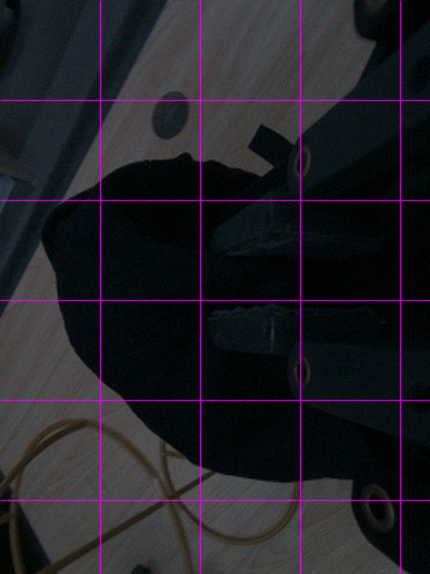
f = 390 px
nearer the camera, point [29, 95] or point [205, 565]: point [205, 565]
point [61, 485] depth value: 19.4 inches
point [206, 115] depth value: 16.3 inches
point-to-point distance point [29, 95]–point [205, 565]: 67.6 inches
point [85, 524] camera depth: 18.5 inches
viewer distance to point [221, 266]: 3.9 inches
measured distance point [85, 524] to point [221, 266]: 20.1 inches
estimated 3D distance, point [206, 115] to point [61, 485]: 19.1 inches
